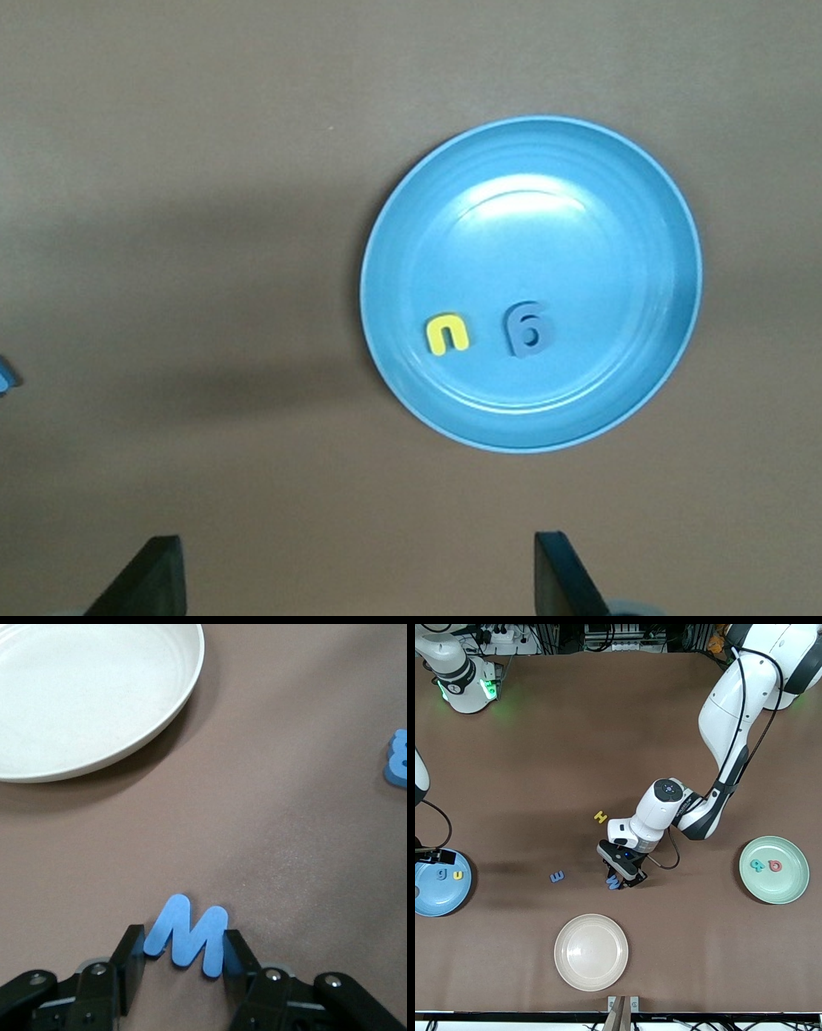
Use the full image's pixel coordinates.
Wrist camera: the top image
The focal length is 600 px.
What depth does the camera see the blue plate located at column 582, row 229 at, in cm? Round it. About 36 cm from the camera.
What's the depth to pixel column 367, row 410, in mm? It's roughly 380 mm from the lens.
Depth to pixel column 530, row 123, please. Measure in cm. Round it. Pixel column 530, row 123 sits about 32 cm away.
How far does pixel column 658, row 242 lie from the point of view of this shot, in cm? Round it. Pixel column 658, row 242 sits about 35 cm away.
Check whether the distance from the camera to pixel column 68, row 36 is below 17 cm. No
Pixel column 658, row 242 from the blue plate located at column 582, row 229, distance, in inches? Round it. My estimate is 2 in.
